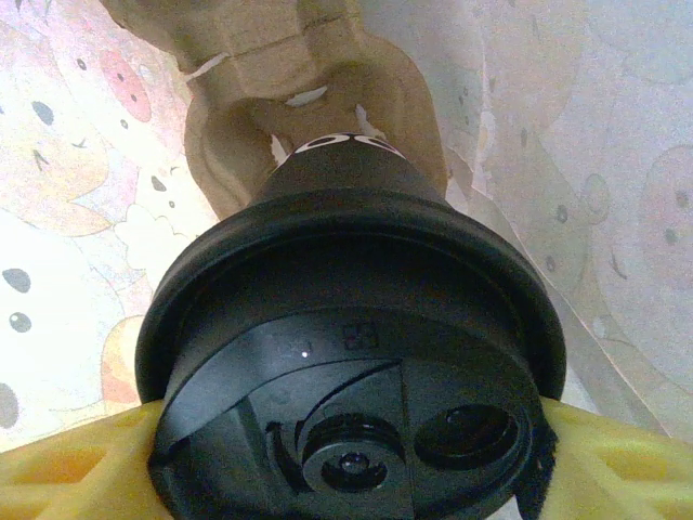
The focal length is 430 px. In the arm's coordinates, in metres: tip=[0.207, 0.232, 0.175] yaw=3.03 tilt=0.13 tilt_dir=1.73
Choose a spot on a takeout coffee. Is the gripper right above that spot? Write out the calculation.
Takeout coffee: at (352, 326)
Spot straight below the gripper: (348, 421)
Offset right in the picture: about 0.001 m
Offset up in the picture: about 0.037 m
Picture right, in the arm's axes = (cos(yaw), sin(yaw)) = (cos(3.03), sin(3.03)) = (-0.994, 0.111)
Picture up, in the arm's axes = (-sin(yaw), cos(yaw)) = (-0.111, -0.994)
Move = offset right * picture right + offset up * picture up = 0.001 * (-0.994, 0.111) + 0.037 * (-0.111, -0.994) = (-0.005, -0.037) m
Target = tip + move = (0.207, 0.232) + (-0.005, -0.037) = (0.202, 0.195) m
Distance to move = sqrt((-0.005)^2 + (-0.037)^2) = 0.037 m
Lined up (within 0.02 m)? 0.037 >= 0.02, so no
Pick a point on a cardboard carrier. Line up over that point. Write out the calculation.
Cardboard carrier: at (272, 76)
Spot straight below the gripper: (348, 421)
Offset right in the picture: about -0.024 m
Offset up in the picture: about 0.050 m
Picture right, in the arm's axes = (cos(yaw), sin(yaw)) = (cos(3.03), sin(3.03)) = (-0.994, 0.111)
Picture up, in the arm's axes = (-sin(yaw), cos(yaw)) = (-0.111, -0.994)
Move = offset right * picture right + offset up * picture up = -0.024 * (-0.994, 0.111) + 0.050 * (-0.111, -0.994) = (0.018, -0.052) m
Target = tip + move = (0.207, 0.232) + (0.018, -0.052) = (0.225, 0.180) m
Distance to move = sqrt(0.018^2 + (-0.052)^2) = 0.055 m
Already lined up (within 0.02 m)? 0.055 >= 0.02, so no
